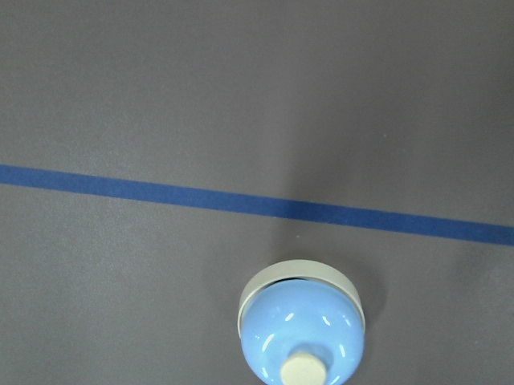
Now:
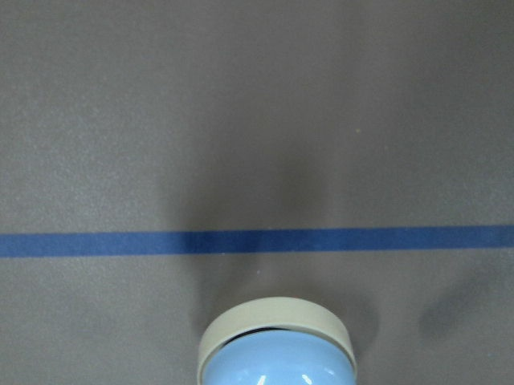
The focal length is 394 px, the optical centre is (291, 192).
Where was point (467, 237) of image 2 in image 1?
[460, 230]
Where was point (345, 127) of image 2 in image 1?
[376, 131]
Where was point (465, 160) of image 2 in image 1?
[461, 167]
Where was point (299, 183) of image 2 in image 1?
[338, 169]
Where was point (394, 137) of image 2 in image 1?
[410, 143]
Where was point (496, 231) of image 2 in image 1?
[483, 228]
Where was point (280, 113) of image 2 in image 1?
[332, 116]
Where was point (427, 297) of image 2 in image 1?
[425, 278]
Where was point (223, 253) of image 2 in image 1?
[274, 217]
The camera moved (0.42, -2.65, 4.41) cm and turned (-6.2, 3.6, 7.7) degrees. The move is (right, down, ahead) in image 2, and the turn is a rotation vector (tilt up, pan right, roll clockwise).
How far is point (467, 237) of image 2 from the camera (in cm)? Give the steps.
Match in image 1: (460, 230)
Lens distortion: small
Corrected for the turn = (460, 230) rotated by (6.2, -3.6, -7.7) degrees = (432, 166)
Parallax in y = 166 − 237 = -71 px
Pixels from centre = 166 − 192 = -26 px
Depth = (focal length × move down − pixels from centre × move ahead) ÷ parallax = (394 × (-2.65) − (-26) × 4.41) ÷ (-71) = (-1044.1 − (-114.66)) ÷ (-71) = -929.44 ÷ (-71) = 13.1 cm
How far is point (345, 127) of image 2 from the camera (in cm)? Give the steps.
Match in image 1: (376, 131)
Lens distortion: small
Corrected for the turn = (376, 131) rotated by (6.2, -3.6, -7.7) degrees = (340, 78)
Parallax in y = 78 − 127 = -49 px
Pixels from centre = 78 − 192 = -114 px
Depth = (focal length × move down − pixels from centre × move ahead) ÷ parallax = (394 × (-2.65) − (-114) × 4.41) ÷ (-49) = (-1044.1 − (-502.74)) ÷ (-49) = -541.36 ÷ (-49) = 11.0 cm
